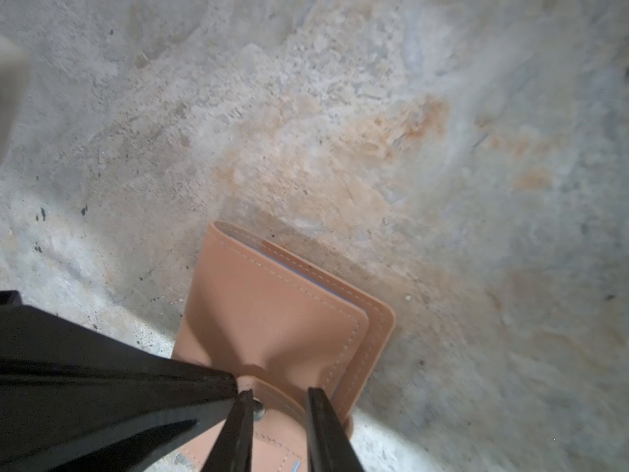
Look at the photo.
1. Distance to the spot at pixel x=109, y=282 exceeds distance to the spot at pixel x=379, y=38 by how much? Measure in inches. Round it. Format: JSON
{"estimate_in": 2}
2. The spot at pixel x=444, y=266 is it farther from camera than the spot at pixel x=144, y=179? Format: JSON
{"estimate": false}
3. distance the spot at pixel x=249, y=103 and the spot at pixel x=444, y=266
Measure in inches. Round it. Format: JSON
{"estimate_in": 4}
